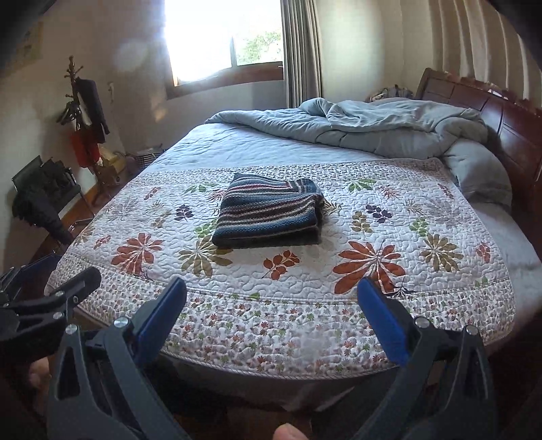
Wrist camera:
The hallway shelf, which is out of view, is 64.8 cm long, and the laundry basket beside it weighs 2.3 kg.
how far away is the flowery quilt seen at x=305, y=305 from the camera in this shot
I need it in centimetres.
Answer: approximately 36.7 cm
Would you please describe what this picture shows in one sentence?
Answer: A bedroom with a large bed covered by a floral quilt, a folded striped knit on top, a bright window behind it, and black and blue grippers in the foreground.
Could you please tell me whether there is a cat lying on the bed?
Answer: No, there isn't.
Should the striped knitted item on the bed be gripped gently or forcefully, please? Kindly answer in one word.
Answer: Gently
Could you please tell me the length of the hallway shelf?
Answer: The hallway shelf is 64.8 cm long.
